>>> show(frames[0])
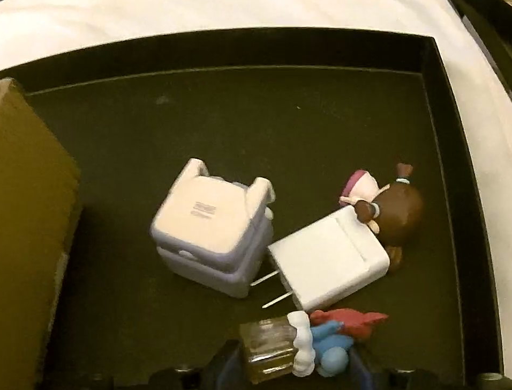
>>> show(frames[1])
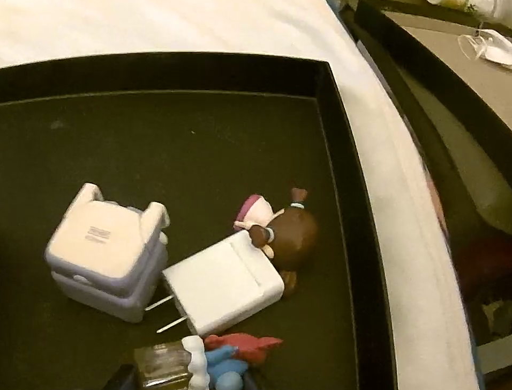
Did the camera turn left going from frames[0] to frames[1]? no
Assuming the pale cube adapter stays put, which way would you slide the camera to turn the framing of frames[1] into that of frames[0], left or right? left
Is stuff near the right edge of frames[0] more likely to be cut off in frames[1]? no
